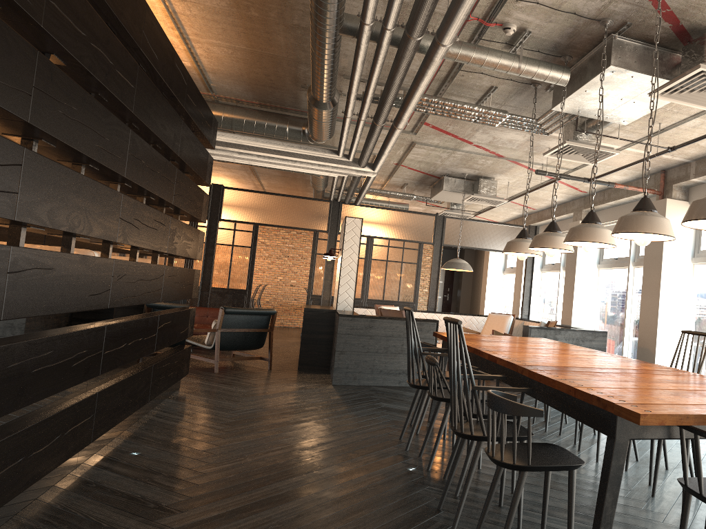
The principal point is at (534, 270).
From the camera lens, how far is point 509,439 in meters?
2.88

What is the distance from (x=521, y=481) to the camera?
2399mm

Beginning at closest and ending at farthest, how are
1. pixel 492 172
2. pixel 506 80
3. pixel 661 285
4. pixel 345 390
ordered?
pixel 506 80 < pixel 345 390 < pixel 661 285 < pixel 492 172

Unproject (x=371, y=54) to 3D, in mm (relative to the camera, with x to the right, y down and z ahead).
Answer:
(-1376, -1806, 4802)

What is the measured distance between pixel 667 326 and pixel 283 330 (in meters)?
9.87

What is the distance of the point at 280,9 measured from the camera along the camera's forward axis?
414 cm

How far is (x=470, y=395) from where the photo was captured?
402 centimetres

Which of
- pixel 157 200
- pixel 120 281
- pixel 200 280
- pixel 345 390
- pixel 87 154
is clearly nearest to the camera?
pixel 87 154

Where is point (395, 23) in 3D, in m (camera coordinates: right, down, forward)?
(-0.84, -1.47, 3.42)

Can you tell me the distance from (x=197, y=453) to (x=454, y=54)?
3.17 metres

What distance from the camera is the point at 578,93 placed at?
4650 mm

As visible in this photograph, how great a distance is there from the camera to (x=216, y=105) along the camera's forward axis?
6.13 meters

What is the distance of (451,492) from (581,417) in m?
1.28

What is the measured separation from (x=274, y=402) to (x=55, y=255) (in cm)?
316

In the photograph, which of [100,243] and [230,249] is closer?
[100,243]

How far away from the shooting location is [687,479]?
2.29 meters

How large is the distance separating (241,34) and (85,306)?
8.65 ft

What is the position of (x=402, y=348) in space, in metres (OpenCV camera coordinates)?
(-1.60, 0.94, 6.95)

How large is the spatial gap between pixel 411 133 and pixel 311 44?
9.65ft

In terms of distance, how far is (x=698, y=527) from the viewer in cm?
310

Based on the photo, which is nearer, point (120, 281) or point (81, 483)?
point (81, 483)

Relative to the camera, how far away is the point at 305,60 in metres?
5.04

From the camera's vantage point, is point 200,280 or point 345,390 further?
point 200,280
